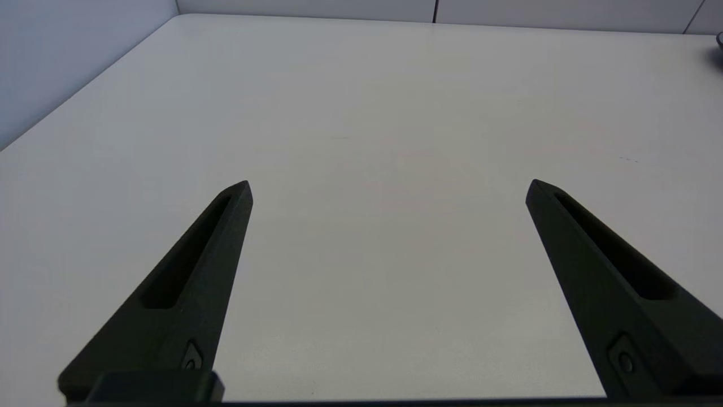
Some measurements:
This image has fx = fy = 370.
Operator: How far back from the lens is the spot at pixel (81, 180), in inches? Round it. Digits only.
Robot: 12
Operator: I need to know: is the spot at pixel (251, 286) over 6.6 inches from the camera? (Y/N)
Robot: Y
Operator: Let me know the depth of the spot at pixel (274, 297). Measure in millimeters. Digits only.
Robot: 222
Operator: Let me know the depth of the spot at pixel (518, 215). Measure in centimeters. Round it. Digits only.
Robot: 28
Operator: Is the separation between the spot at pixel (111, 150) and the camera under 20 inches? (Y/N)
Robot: Y
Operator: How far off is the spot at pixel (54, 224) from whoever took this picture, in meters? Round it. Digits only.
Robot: 0.26
